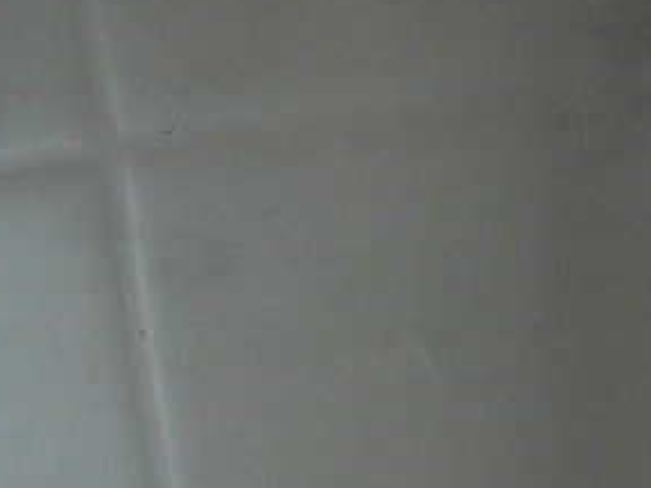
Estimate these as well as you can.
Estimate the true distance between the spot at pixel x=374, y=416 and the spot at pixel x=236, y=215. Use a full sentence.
A straight line from the spot at pixel x=374, y=416 to the spot at pixel x=236, y=215 would be 3.9 inches long.
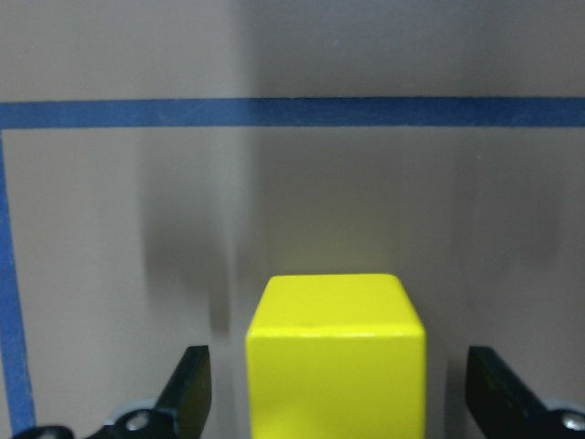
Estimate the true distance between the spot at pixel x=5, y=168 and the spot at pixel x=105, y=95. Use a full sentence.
A straight line from the spot at pixel x=5, y=168 to the spot at pixel x=105, y=95 would be 2.0 inches long.
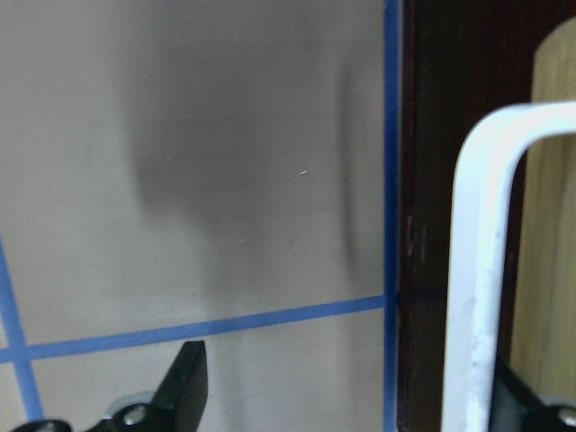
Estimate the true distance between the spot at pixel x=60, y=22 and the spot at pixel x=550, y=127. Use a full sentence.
A straight line from the spot at pixel x=60, y=22 to the spot at pixel x=550, y=127 would be 9.4 inches long.
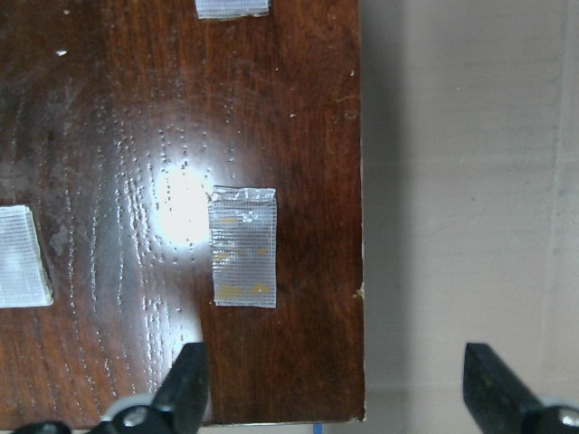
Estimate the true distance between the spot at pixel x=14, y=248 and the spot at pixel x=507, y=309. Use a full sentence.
A straight line from the spot at pixel x=14, y=248 to the spot at pixel x=507, y=309 would be 16.9 inches long.
